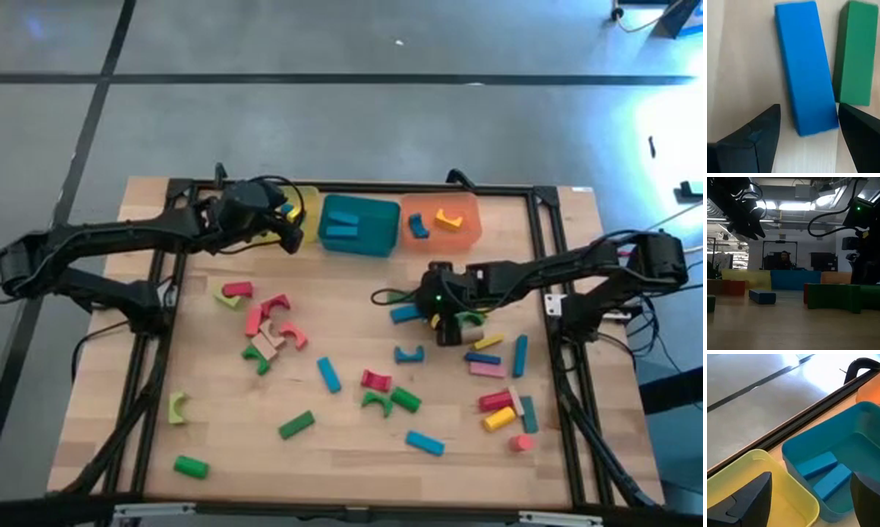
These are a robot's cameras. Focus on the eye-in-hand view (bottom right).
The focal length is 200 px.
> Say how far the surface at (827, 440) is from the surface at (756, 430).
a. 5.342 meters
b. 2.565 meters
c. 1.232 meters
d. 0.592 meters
c
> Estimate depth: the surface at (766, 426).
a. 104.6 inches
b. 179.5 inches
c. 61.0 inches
c
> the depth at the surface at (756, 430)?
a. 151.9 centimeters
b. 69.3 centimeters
a
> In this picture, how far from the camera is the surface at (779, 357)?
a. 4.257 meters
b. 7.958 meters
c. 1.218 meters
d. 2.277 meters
d
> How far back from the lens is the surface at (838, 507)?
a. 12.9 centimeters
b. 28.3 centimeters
b
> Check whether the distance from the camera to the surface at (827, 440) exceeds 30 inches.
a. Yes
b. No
b
